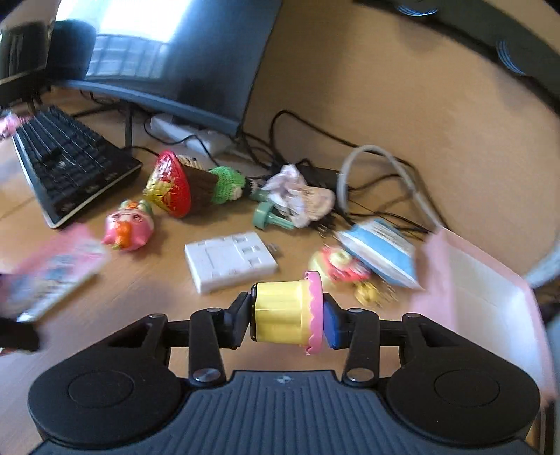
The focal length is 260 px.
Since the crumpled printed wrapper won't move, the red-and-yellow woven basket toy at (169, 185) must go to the right in the image to meet it.
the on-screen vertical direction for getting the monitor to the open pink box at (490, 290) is down
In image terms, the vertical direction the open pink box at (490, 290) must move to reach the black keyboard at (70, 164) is up.
